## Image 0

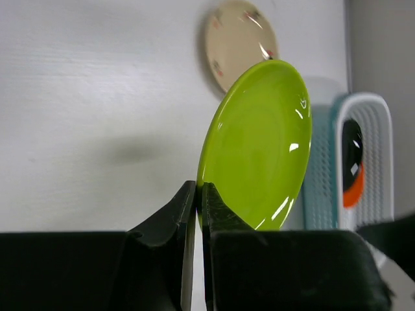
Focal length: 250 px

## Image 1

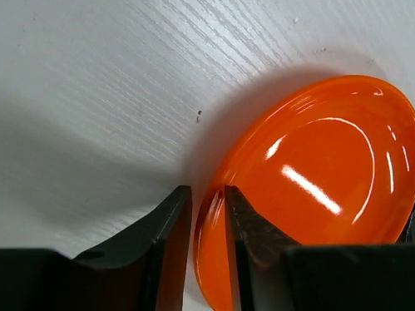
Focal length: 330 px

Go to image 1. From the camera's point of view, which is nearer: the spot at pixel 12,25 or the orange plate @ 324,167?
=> spot at pixel 12,25
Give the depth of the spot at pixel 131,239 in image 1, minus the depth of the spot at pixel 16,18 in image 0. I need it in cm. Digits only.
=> -14.1
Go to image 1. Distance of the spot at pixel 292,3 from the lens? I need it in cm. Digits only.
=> 13.9
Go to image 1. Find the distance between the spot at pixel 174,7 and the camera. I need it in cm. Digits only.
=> 12.1
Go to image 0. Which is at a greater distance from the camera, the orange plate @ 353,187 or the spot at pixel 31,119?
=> orange plate @ 353,187
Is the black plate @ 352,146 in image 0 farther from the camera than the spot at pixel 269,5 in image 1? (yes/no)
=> yes
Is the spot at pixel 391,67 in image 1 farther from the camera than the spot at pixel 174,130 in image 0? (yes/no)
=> no
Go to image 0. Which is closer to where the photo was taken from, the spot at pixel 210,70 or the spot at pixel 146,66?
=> spot at pixel 146,66
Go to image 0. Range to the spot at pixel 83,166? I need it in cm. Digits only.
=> 26.4
